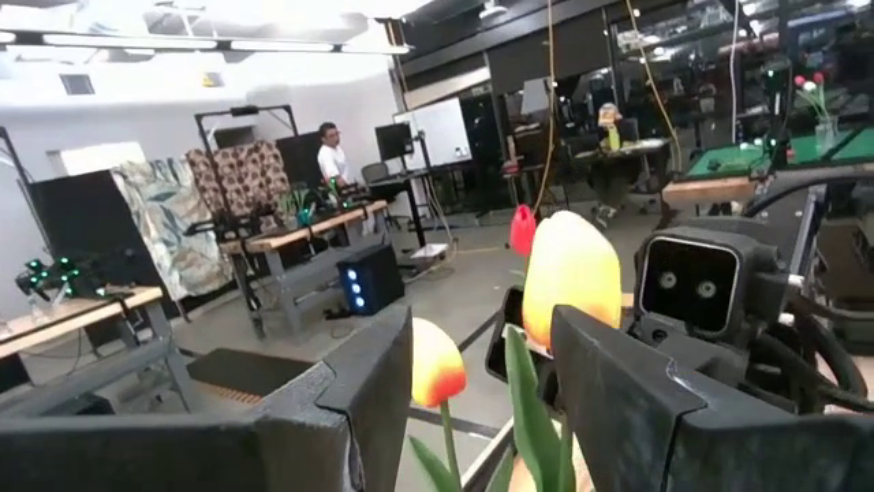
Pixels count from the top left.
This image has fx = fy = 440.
end effector line-up move for the flower seen at (439, 362): 0 in left and 3 in down
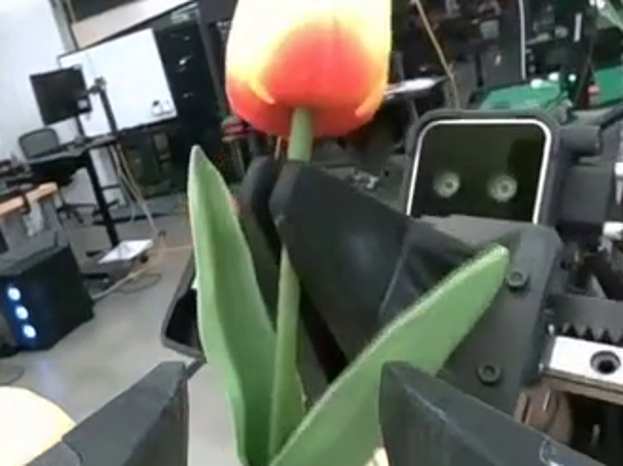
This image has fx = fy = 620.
end effector line-up move for the flower seen at (307, 44): 0 in right and 2 in up
